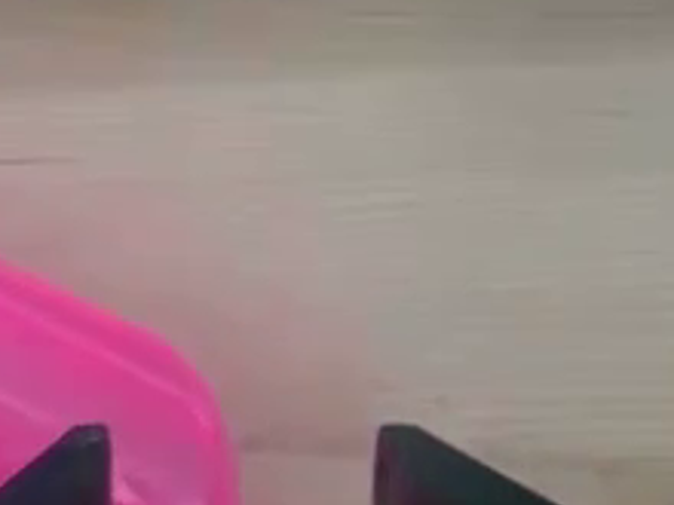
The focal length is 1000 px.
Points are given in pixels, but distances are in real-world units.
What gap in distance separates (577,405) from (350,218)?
4.4 cm

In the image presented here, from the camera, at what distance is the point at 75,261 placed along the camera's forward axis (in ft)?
0.53

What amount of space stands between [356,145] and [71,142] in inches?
2.01

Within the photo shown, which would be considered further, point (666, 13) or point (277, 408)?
point (666, 13)

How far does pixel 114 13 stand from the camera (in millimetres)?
189

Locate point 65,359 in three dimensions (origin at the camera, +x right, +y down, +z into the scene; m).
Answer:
(-0.042, 0.017, 0.149)

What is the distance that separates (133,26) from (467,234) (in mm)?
77

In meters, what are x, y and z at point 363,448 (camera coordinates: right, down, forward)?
(0.003, 0.027, 0.140)

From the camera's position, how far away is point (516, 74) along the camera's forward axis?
0.551 ft

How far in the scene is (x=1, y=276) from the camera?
15.2cm

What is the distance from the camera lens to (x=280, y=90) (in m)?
0.17

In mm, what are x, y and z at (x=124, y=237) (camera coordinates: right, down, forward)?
(-36, -3, 163)

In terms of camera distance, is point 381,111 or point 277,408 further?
point 381,111

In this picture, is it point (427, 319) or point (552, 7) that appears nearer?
point (427, 319)

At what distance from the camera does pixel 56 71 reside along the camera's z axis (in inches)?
7.22

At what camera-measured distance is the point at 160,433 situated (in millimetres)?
143

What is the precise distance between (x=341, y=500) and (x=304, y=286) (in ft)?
0.11

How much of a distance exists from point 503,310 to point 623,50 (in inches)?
1.93

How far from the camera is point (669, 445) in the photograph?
0.14 meters

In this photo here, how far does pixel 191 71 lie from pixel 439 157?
0.05 metres

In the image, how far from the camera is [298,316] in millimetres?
151
